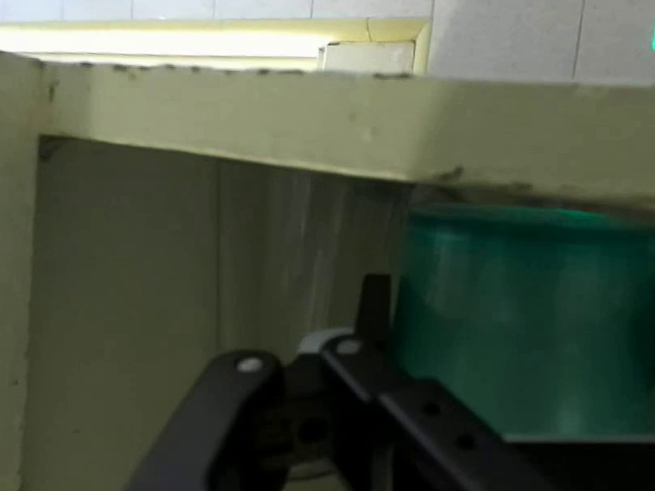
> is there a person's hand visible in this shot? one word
No
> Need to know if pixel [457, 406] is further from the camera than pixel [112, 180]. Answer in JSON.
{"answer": false}
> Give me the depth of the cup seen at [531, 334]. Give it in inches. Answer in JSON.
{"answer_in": 5.5}
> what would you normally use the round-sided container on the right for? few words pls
holding drinks or other contents
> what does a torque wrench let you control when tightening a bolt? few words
how much torque is applied
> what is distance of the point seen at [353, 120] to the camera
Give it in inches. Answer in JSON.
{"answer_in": 5.0}
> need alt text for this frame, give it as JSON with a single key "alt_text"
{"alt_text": "Dark gripper beside a teal container inside a worn, cream-painted frame"}
